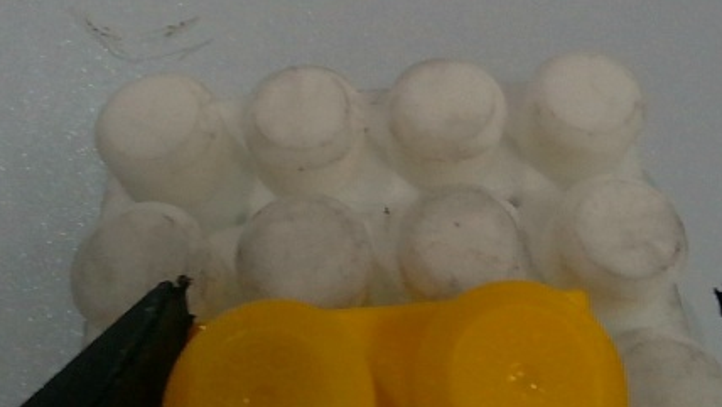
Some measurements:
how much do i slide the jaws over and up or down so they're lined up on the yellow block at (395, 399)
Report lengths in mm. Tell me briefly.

Adjust 7 mm to the left and 0 mm down.

